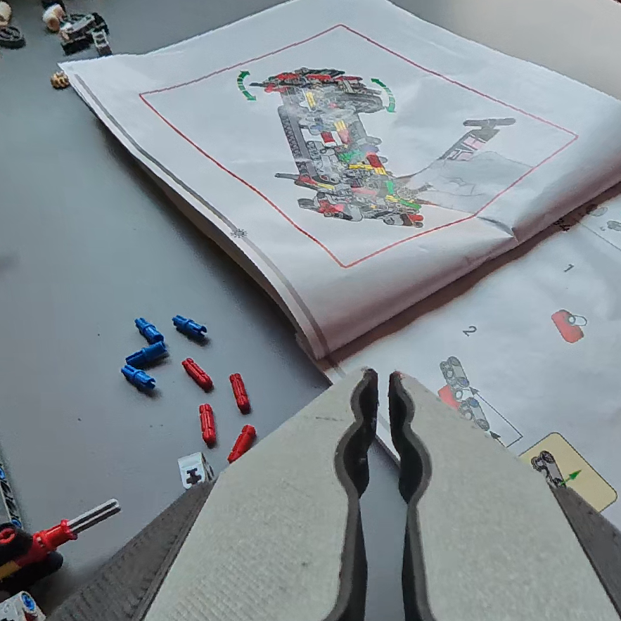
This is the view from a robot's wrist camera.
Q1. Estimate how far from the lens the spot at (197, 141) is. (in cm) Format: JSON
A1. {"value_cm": 31.8}

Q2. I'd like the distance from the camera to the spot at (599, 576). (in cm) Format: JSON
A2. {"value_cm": 6.8}

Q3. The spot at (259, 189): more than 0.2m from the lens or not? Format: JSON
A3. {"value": true}

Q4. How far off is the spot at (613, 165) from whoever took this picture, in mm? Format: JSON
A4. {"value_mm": 261}

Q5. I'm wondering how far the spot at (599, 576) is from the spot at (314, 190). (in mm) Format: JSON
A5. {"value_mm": 227}

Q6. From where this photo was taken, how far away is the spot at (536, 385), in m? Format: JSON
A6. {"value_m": 0.200}

